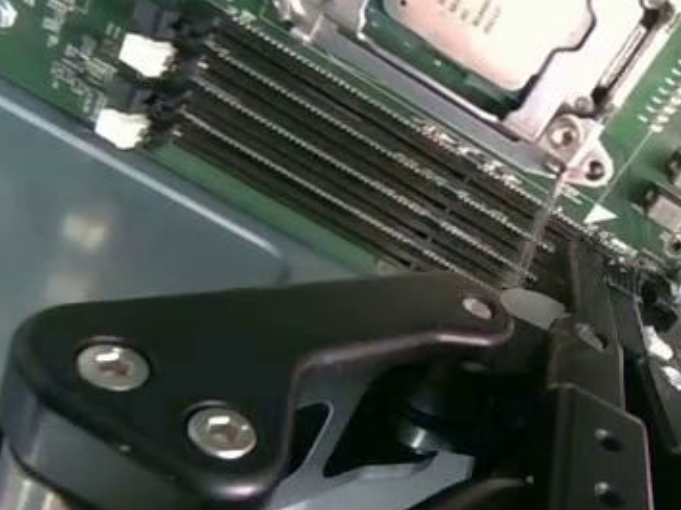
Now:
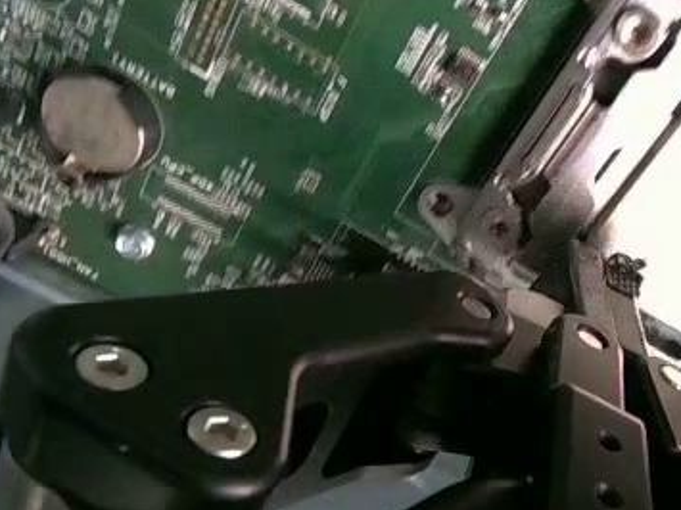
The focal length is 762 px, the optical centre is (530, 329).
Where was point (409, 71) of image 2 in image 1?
out of view
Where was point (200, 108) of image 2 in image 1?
out of view
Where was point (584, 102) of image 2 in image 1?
out of view
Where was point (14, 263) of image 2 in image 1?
out of view
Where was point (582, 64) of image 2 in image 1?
out of view
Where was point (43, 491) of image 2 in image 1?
on the gripper
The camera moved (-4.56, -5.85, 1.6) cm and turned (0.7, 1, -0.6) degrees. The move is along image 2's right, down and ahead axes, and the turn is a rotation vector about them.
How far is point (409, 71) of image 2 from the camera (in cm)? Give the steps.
Match in image 1: out of view, so can't triangulate
Estimated depth ≈ 14.7 cm
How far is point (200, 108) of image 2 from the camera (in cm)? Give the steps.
Match in image 1: out of view, so can't triangulate
Estimated depth ≈ 15.2 cm
